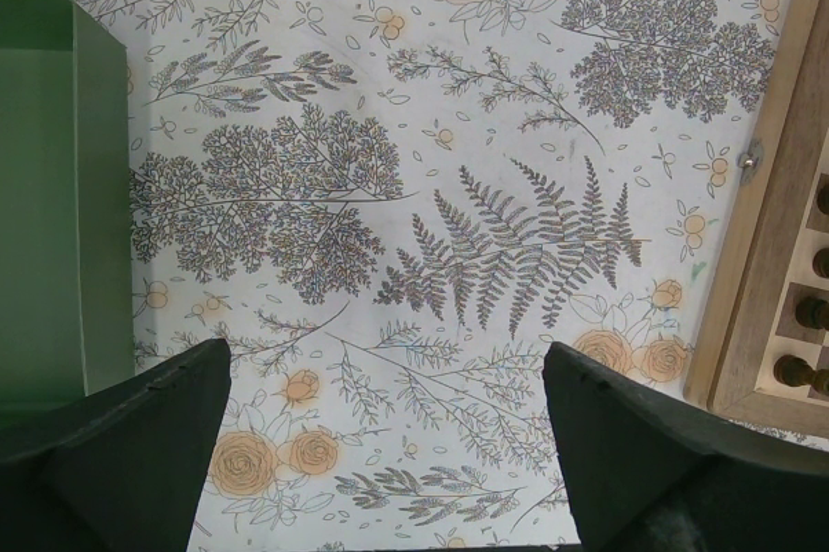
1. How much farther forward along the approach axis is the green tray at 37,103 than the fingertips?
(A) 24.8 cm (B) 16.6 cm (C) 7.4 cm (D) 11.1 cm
(B)
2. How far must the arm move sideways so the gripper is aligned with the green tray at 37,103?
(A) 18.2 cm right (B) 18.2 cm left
(B)
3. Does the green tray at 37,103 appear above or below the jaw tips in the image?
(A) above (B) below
(A)
